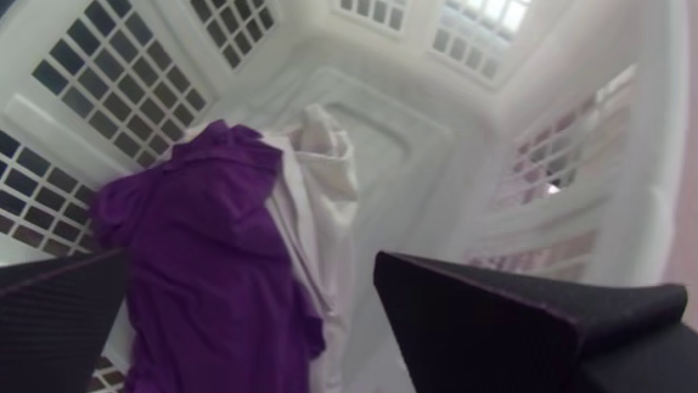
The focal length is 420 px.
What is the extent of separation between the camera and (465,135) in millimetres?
468

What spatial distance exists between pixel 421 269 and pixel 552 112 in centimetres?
36.0

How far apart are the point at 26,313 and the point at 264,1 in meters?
0.449

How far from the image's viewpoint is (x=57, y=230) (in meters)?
0.323

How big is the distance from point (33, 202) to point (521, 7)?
1.566 feet

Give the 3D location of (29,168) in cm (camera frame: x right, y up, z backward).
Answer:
(-25.4, 1.8, -26.7)

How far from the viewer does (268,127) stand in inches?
17.44

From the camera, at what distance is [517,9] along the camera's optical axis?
0.352m

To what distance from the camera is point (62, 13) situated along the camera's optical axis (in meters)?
0.229

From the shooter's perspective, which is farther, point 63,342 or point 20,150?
point 20,150

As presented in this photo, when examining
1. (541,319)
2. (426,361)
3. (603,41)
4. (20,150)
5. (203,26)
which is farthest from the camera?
(203,26)

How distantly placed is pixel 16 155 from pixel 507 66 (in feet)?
1.568

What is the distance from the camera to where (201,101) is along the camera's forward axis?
0.412 meters

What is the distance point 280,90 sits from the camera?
45.8 centimetres

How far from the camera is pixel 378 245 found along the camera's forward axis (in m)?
0.426

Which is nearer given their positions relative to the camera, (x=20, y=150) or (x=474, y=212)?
(x=20, y=150)

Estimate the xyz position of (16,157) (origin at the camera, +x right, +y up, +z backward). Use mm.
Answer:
(-254, 25, -249)

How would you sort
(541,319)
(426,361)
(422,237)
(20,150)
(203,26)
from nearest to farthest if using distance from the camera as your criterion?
(541,319) < (426,361) < (20,150) < (203,26) < (422,237)

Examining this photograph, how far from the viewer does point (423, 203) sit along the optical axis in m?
0.442

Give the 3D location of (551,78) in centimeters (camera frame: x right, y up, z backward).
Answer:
(21.1, 11.0, -37.9)

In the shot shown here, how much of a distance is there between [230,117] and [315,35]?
0.482 feet

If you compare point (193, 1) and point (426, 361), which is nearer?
point (426, 361)

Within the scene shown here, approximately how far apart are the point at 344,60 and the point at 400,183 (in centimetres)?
15.9
